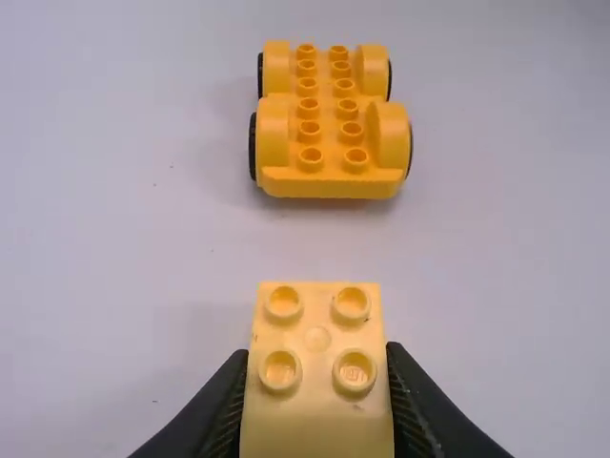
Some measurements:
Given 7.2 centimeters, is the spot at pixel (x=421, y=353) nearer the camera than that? nope
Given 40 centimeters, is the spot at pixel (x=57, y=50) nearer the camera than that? yep
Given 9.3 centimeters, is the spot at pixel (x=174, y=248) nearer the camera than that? nope
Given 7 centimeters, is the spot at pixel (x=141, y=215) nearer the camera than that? nope
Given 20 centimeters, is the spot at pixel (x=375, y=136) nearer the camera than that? yep
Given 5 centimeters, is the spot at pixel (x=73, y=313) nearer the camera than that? nope
